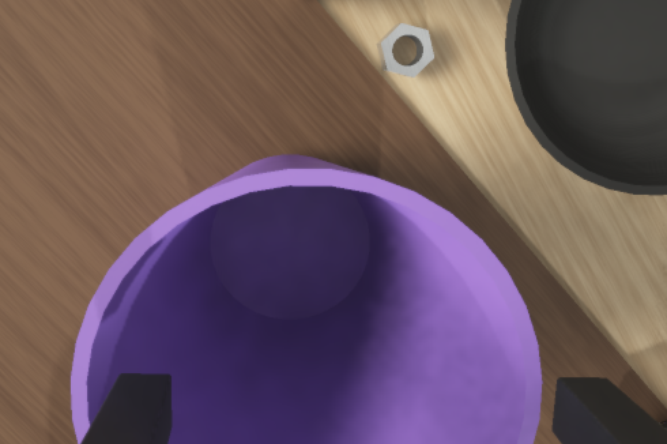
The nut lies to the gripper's right.
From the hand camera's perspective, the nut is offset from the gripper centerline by 68 mm up.
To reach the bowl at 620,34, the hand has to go right.
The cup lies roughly 90 mm from the fingertips.
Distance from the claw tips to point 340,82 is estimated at 113 mm.
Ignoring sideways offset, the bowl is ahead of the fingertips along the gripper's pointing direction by 96 mm.
